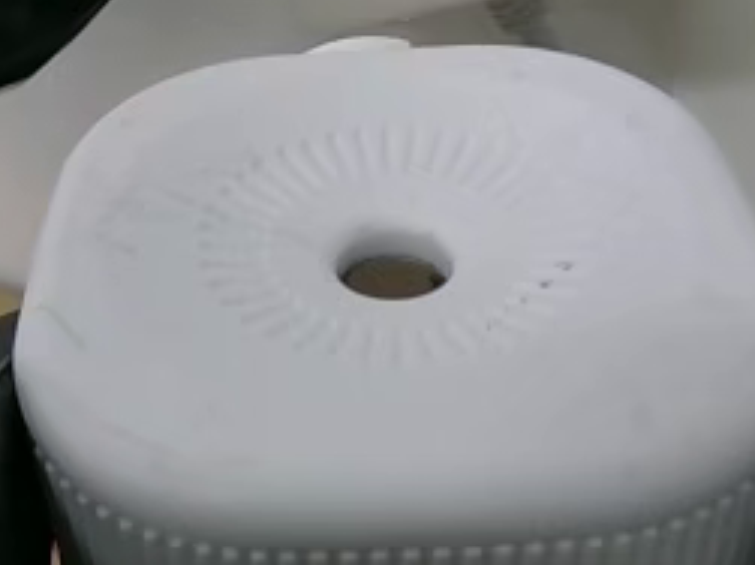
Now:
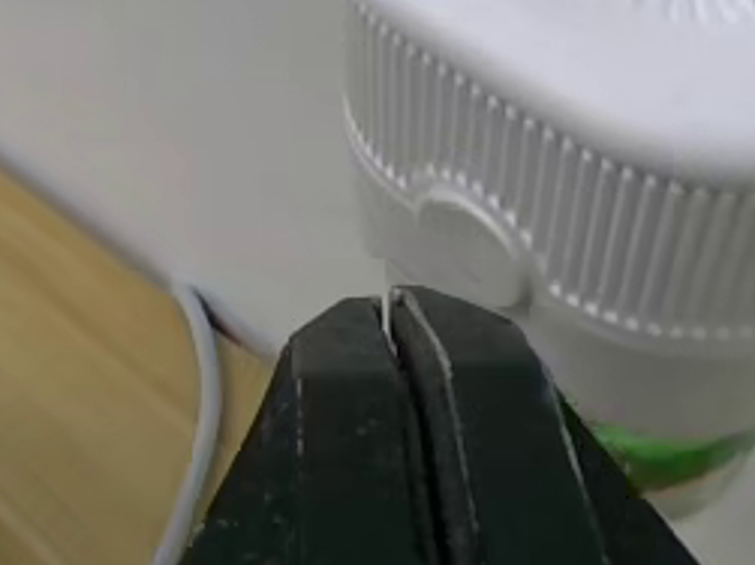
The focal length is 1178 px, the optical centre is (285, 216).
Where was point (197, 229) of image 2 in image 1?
[29, 226]
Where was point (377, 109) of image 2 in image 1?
moved
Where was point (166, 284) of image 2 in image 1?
hidden
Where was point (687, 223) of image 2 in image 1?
moved
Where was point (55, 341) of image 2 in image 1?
out of view
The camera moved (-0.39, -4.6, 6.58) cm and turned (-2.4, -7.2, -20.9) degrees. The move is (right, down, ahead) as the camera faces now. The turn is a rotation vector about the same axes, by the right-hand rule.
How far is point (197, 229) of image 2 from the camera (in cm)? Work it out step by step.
In image 1: (29, 226)
Lens distortion: small
Without the rotation = (29, 226) rotated by (2.4, 7.2, 20.9) degrees = (199, 114)
Disparity in y = 114 - 229 = -115 px
Pixels from centre = 114 - 216 = -102 px
Depth = (focal length · move down - pixels from centre · move ahead) / disparity = (1178 · (-4.6) - (-102) · 6.58) / (-115) = (-5418.8 - (-671.16)) / (-115) = -4747.64 / (-115) = 41.3 cm
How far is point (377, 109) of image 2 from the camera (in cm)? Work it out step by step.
In image 1: it moved, so can't triangulate
Depth ≈ 11.2 cm
